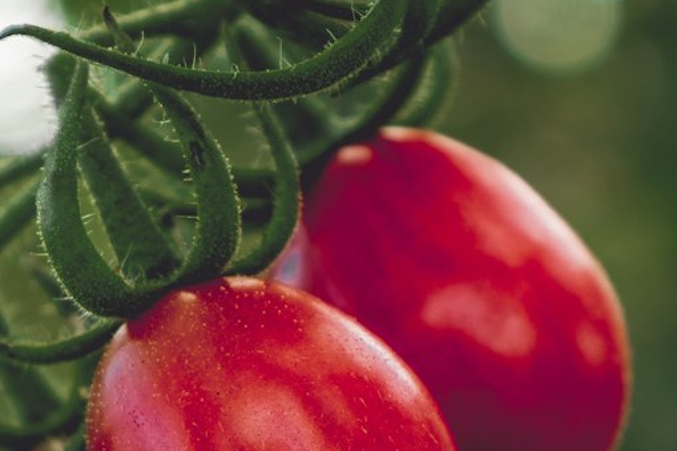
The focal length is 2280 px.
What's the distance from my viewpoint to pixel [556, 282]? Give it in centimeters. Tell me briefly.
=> 23.3 centimetres or so.
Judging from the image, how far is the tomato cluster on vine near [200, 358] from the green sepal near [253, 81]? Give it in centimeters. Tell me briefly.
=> Just about 2.7 centimetres.
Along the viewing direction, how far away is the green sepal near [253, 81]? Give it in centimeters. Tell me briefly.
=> Roughly 18.6 centimetres.
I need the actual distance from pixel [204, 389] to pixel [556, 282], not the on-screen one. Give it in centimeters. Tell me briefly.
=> Around 5.0 centimetres.
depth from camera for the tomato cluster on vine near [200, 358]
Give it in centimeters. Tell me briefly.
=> Somewhere near 20.1 centimetres.
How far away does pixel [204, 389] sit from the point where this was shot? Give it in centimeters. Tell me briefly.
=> Looks like 19.9 centimetres.
